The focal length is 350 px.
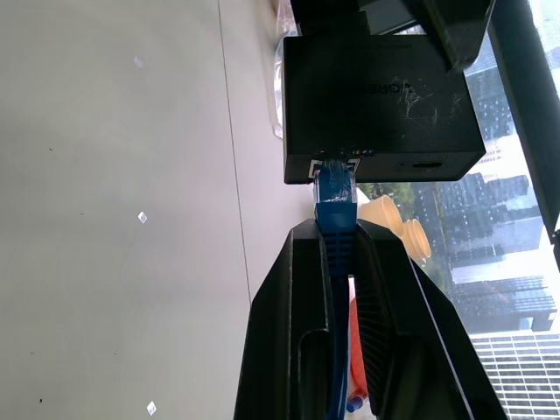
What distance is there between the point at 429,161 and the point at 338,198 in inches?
1.10

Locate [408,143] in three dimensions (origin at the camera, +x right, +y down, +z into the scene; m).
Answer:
(0.036, -0.018, 0.093)

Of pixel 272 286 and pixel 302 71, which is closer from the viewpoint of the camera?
pixel 272 286

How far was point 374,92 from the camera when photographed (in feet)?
0.314

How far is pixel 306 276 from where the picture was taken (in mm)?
69

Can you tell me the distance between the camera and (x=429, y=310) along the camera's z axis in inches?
2.47

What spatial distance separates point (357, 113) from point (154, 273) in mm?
155

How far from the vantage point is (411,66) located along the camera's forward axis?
101 mm

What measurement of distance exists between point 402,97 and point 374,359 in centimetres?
7.0

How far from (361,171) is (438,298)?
0.042 m

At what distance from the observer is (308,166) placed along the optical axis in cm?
9.6

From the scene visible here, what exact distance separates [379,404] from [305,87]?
0.079 m

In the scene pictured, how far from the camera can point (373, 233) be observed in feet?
0.277

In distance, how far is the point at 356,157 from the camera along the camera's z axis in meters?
0.092

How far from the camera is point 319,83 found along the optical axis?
9.7 cm

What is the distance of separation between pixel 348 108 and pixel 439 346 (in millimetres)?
63

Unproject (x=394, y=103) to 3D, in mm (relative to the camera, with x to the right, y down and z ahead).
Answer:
(33, -30, 96)

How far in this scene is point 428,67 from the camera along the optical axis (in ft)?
0.331

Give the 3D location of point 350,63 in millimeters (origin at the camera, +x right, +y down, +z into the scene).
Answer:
(21, -42, 98)
